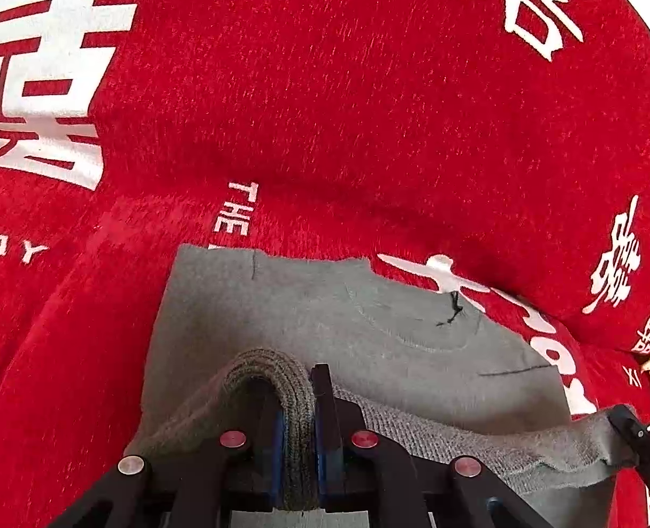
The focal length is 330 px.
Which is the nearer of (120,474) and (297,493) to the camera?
(120,474)

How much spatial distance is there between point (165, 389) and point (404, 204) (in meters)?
0.268

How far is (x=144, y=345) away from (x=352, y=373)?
151 mm

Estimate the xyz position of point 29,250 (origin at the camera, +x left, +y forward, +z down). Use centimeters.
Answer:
(26.9, 21.3, -2.0)

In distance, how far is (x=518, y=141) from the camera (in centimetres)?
28.6

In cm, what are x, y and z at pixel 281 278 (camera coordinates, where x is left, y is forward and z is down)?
(3.6, 27.0, 1.2)

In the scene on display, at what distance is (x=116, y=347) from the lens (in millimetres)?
189

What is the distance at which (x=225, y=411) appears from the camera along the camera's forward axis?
10.9 centimetres

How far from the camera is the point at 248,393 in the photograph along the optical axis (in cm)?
10.7

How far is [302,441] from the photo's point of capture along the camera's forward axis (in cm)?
8.5

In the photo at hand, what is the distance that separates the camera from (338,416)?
3.45 inches

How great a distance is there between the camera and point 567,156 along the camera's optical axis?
0.296 meters

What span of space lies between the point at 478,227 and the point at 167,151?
1.094ft

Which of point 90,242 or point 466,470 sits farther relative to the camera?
point 90,242

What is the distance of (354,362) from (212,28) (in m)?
0.326

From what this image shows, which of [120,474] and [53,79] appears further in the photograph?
[53,79]

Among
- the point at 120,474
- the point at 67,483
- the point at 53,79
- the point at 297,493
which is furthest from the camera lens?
the point at 53,79

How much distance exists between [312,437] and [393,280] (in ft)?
0.908

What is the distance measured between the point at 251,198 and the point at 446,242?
0.740ft

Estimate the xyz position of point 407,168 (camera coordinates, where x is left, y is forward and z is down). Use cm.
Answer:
(-7.9, 29.9, -9.1)

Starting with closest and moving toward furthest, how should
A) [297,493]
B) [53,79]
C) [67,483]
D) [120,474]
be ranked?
[120,474] → [297,493] → [67,483] → [53,79]

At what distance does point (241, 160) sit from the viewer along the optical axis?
0.301 meters

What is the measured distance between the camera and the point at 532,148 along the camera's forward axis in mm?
290
